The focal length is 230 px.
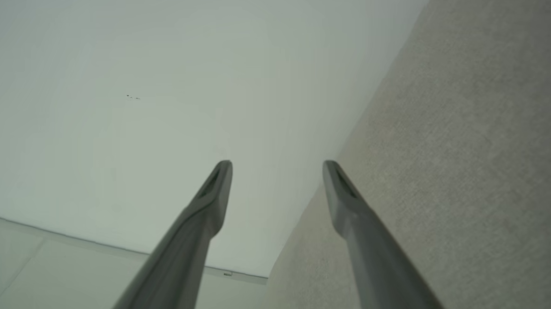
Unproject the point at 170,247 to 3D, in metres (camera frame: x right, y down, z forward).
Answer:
(-0.030, 0.027, 0.066)

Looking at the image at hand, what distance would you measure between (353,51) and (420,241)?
433 millimetres

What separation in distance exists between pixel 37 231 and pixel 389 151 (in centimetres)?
141.5

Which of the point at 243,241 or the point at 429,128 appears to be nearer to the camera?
the point at 429,128

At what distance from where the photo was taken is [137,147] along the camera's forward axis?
688 millimetres

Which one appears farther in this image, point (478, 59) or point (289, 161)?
point (289, 161)

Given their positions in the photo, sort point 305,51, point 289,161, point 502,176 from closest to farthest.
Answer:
point 502,176, point 305,51, point 289,161

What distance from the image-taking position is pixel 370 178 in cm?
29.2

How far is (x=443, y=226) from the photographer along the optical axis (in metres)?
0.17

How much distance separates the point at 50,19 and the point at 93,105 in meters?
0.21

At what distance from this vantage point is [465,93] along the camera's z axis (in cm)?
19.1

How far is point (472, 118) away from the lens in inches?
6.98

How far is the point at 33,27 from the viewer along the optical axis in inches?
19.52

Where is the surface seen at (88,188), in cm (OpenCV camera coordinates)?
(-67.8, 12.4, 80.6)

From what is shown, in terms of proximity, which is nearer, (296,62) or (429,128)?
(429,128)

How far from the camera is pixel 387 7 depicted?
448 millimetres

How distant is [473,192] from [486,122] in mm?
54

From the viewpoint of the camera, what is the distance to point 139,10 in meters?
0.48

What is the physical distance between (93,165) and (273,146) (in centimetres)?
60.5

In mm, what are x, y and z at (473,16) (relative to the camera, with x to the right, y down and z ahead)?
(187, -130, 205)

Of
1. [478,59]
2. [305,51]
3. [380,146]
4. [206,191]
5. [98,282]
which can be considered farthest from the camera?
[98,282]

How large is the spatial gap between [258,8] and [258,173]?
0.44 m

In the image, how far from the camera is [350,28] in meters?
0.47
